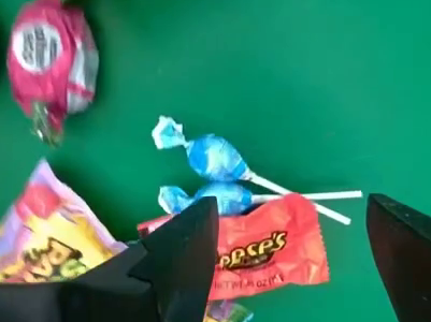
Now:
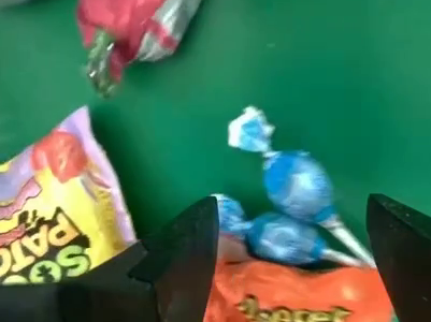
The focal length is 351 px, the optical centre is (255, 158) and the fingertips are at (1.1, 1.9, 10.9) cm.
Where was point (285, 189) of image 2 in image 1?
[204, 162]
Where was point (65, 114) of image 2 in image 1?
[30, 171]
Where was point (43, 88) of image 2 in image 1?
[7, 159]
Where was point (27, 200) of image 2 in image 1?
[24, 243]
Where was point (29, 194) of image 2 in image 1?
[24, 239]
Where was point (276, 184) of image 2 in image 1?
[197, 162]
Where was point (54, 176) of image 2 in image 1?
[39, 218]
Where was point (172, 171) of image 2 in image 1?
[125, 183]
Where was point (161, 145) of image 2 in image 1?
[110, 168]
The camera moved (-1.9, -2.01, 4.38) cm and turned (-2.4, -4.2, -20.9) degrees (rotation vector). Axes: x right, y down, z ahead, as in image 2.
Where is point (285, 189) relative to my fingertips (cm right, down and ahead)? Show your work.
Same point in image 1: (204, 162)
Lens distortion: small
With the camera's turn undone = (204, 162) rotated by (2.4, 4.2, 20.9) degrees = (234, 134)
Parallax in y = 134 - 189 = -55 px
Pixels from centre = 134 - 158 = -24 px
Depth = (focal length * move down - pixels from centre * move ahead) / parallax = (351 * (-2.01) - (-24) * 4.38) / (-55) = (-705.51 - (-105.12)) / (-55) = -600.39 / (-55) = 10.9 cm
Right of the camera = (x - centre x) * depth / focal length = (285 - 255) * 10.9 / 351 = 0.9 cm
Down from the camera = (y - centre y) * depth / focal length = (189 - 158) * 10.9 / 351 = 1.0 cm
Offset = (right, down, depth) - fingertips = (0.9, 1.0, 10.9) - (1.1, 1.9, 10.9) = (-0.2, -0.9, 0.0) cm
Between the fingers? yes
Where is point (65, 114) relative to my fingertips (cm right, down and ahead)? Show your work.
Same point in image 1: (30, 171)
Lens distortion: small
With the camera's turn undone = (30, 171) rotated by (2.4, 4.2, 20.9) degrees = (76, 83)
Parallax in y = 83 - 114 = -31 px
Pixels from centre = 83 - 158 = -75 px
Depth = (focal length * move down - pixels from centre * move ahead) / parallax = (351 * (-2.01) - (-75) * 4.38) / (-31) = (-705.51 - (-328.5)) / (-31) = -377.01 / (-31) = 12.2 cm
Right of the camera = (x - centre x) * depth / focal length = (65 - 255) * 12.2 / 351 = -6.6 cm
Down from the camera = (y - centre y) * depth / focal length = (114 - 158) * 12.2 / 351 = -1.5 cm
Offset = (right, down, depth) - fingertips = (-6.6, -1.5, 12.2) - (1.1, 1.9, 10.9) = (-7.7, -3.4, 1.3) cm
Between the fingers? no
